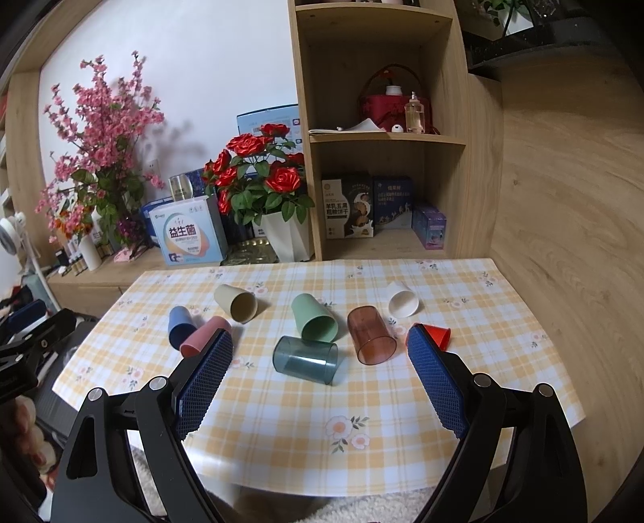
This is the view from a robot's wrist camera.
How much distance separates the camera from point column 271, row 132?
57.3 cm
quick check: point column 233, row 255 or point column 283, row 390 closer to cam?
point column 283, row 390
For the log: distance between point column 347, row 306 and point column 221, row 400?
33.1 cm
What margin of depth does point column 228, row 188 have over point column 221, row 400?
22.1 cm
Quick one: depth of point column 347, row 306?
54.8 cm
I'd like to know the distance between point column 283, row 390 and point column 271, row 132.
59.3 cm
